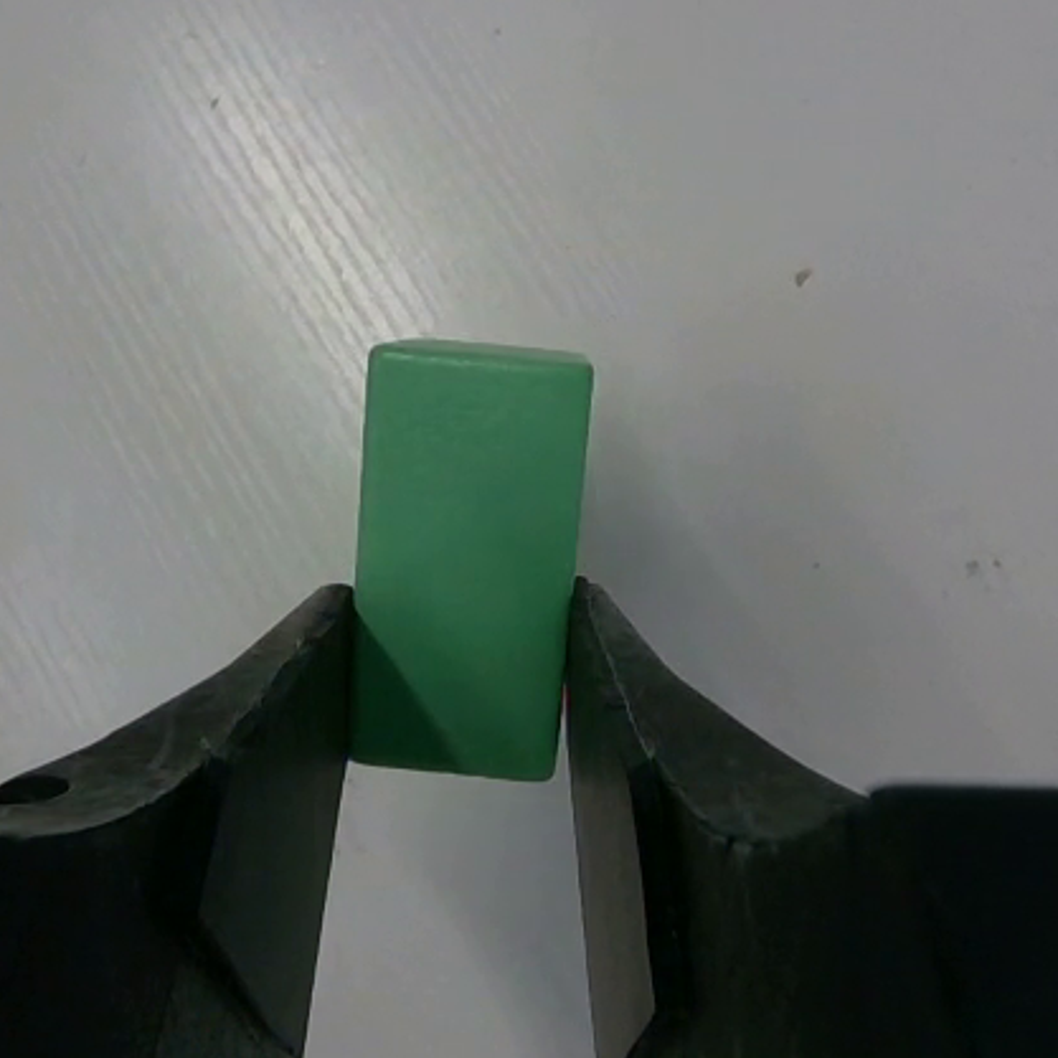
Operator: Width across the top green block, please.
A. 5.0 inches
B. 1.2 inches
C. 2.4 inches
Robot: B. 1.2 inches
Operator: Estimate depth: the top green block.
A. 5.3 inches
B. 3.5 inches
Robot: A. 5.3 inches
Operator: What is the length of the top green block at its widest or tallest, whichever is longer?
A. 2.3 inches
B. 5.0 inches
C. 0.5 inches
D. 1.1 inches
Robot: A. 2.3 inches
